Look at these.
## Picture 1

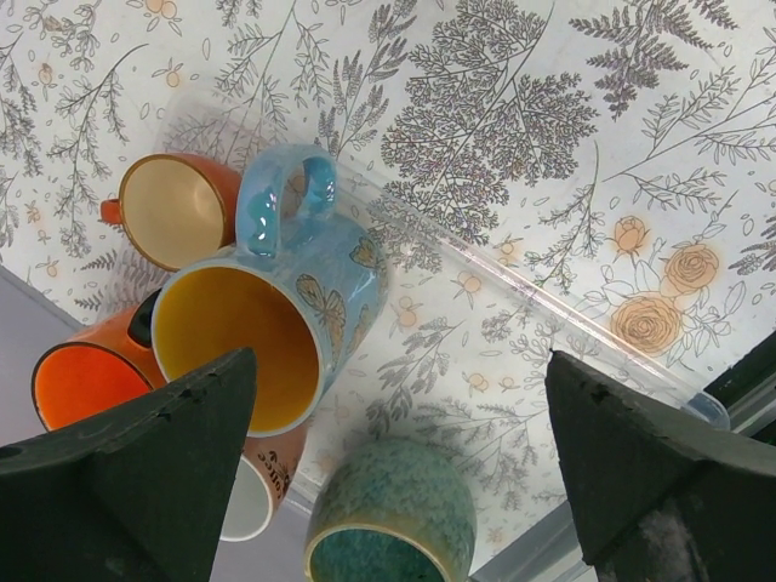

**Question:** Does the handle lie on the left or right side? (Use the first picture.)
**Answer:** left

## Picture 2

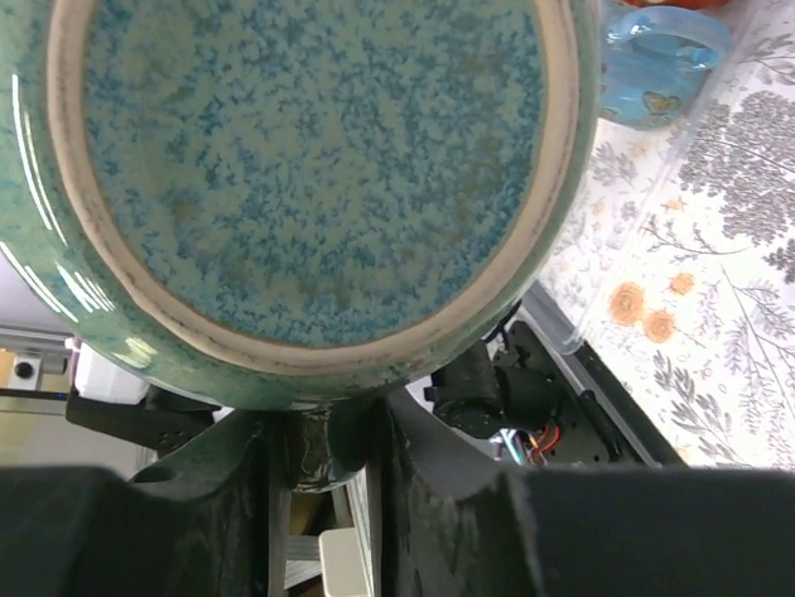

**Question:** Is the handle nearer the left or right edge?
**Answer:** right

